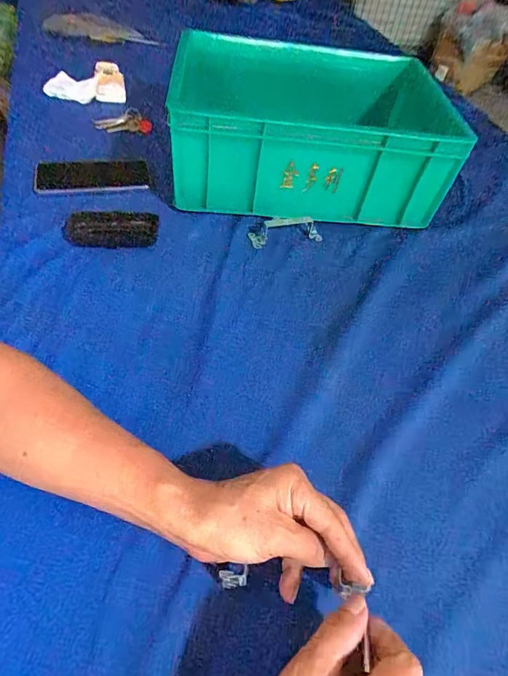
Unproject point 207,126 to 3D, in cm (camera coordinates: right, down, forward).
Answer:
(-5.7, -26.2, 51.1)

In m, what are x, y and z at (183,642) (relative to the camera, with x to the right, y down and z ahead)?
(-0.055, 0.238, 0.322)

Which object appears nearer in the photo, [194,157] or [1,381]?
[1,381]

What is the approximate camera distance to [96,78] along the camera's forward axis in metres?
0.816

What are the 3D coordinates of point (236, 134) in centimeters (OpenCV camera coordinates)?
(-2.2, -25.6, 51.7)

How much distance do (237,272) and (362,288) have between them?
190 mm

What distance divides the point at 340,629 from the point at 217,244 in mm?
479

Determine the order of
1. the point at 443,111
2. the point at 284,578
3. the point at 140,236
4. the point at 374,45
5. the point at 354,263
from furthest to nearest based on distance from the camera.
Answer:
the point at 443,111, the point at 374,45, the point at 354,263, the point at 140,236, the point at 284,578

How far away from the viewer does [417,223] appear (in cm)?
63.9

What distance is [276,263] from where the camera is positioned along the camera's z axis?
1.964 feet

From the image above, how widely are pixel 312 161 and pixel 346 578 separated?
481 mm

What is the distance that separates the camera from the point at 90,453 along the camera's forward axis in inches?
12.50

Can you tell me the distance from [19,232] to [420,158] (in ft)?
1.842

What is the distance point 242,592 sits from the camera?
0.334m

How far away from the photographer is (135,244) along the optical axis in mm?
563

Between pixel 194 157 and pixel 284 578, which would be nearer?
pixel 284 578

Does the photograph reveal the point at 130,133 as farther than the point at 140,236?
Yes

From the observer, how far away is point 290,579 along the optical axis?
308 mm

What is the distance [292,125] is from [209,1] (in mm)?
1150

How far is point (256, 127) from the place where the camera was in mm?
525

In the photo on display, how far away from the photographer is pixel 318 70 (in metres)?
0.792

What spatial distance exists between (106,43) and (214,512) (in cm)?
104.3

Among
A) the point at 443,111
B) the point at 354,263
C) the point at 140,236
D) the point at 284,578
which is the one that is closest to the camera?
the point at 284,578
